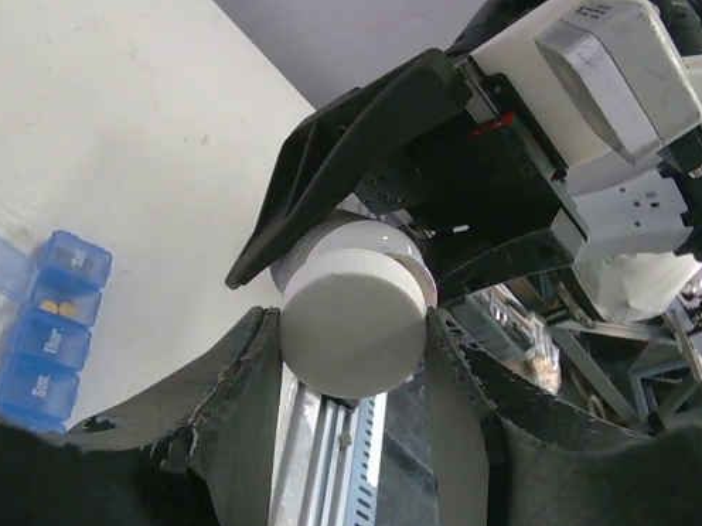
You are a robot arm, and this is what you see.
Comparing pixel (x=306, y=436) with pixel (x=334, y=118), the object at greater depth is pixel (x=306, y=436).
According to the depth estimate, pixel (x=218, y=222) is 48.5 cm from the camera.
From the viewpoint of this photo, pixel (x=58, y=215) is 36.9 cm away.
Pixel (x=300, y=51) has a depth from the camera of 70.2 cm.
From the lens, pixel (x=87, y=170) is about 40.0 cm away.
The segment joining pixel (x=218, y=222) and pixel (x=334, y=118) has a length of 28.0 cm.
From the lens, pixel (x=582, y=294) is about 197.5 cm away.
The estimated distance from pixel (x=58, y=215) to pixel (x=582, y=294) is 191.0 cm.
